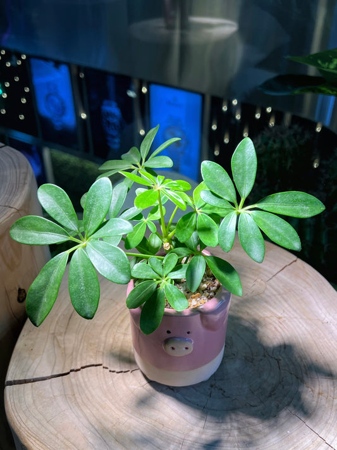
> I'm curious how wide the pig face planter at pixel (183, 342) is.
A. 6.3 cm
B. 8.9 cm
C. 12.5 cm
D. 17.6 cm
B
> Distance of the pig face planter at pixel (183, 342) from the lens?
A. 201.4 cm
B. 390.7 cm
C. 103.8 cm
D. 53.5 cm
D
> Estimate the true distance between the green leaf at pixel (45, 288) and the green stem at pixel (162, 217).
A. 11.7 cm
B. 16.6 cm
A
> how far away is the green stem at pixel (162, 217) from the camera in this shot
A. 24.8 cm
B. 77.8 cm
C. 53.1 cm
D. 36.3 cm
C
